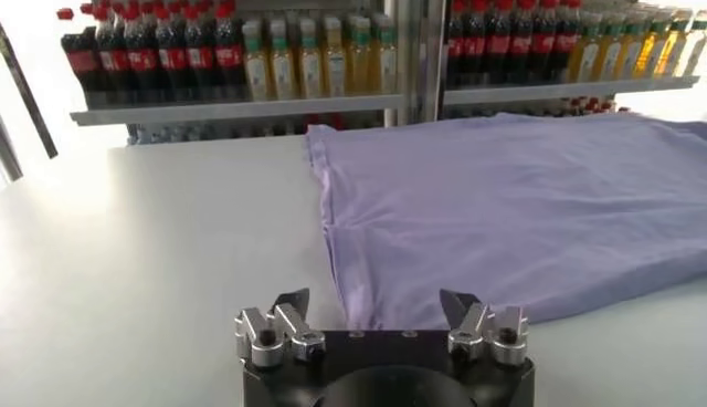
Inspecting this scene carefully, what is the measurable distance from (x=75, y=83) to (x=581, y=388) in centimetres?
124.9

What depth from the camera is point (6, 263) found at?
28.8 cm

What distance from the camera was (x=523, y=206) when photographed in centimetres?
35.7

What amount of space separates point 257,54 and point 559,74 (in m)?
0.92

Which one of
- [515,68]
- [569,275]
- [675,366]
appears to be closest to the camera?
[675,366]

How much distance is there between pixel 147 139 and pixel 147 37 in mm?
400

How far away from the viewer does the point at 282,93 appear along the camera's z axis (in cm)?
101.5

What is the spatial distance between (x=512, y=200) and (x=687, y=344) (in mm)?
179

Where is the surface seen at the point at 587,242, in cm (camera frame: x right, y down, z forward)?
(19.4, 3.0, 30.3)

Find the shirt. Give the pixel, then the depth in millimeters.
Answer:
(508, 210), 351 millimeters

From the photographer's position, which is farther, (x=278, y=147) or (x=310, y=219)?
(x=278, y=147)

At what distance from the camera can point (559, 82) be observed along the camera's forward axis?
1133 millimetres

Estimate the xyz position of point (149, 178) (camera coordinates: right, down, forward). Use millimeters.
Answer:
(-242, -33, 421)

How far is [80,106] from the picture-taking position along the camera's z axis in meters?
0.97

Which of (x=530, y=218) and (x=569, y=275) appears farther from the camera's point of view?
(x=530, y=218)

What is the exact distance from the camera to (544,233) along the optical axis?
0.32 m

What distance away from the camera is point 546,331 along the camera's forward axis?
0.23 m

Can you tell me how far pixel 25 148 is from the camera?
1.58 metres
